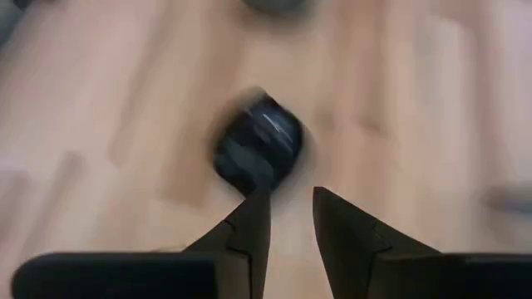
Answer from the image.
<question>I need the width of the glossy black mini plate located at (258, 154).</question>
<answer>About 7 centimetres, judging by the image.</answer>
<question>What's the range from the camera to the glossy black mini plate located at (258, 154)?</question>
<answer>Roughly 24 centimetres from the viewpoint.</answer>
